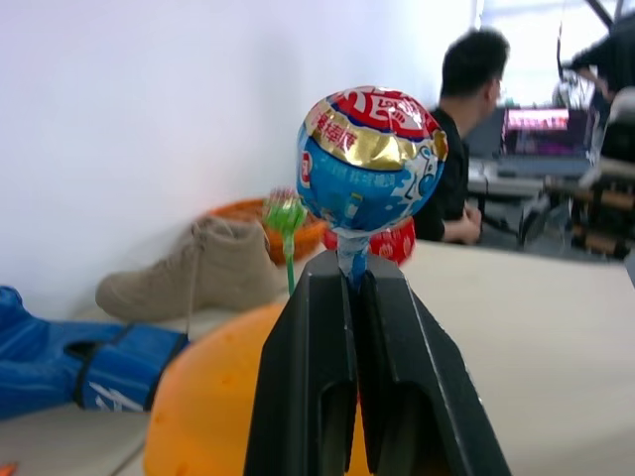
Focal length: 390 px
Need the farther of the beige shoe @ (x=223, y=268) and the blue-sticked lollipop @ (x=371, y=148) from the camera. The beige shoe.
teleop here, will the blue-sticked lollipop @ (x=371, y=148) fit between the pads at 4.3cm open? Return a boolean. True
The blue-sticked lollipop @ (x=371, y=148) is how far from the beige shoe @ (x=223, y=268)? 20.1in.
